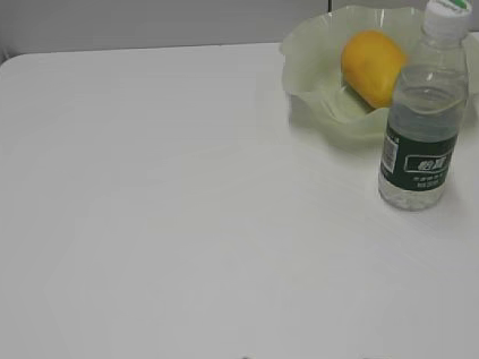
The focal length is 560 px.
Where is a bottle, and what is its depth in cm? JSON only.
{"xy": [432, 85], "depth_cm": 41.2}
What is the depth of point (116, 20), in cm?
65.3
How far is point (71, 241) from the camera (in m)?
0.473
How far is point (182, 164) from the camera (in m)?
0.538
